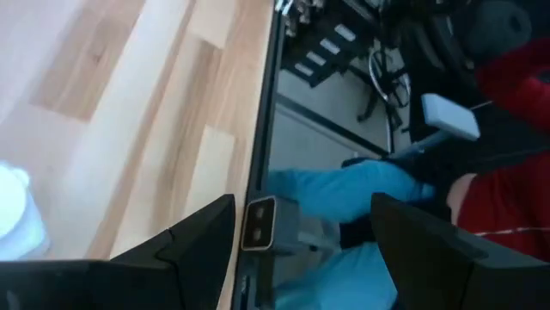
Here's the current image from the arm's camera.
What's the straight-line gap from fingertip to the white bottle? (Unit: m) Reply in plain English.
Around 0.123 m to the white bottle.
